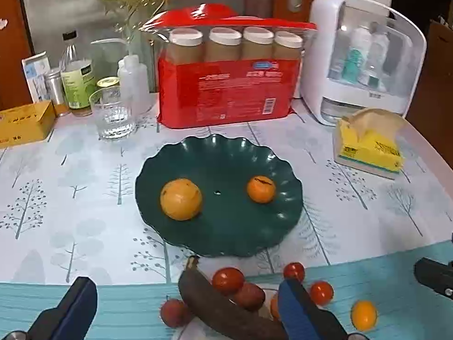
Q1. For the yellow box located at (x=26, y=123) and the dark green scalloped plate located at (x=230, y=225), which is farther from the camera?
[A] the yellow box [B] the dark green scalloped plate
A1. A

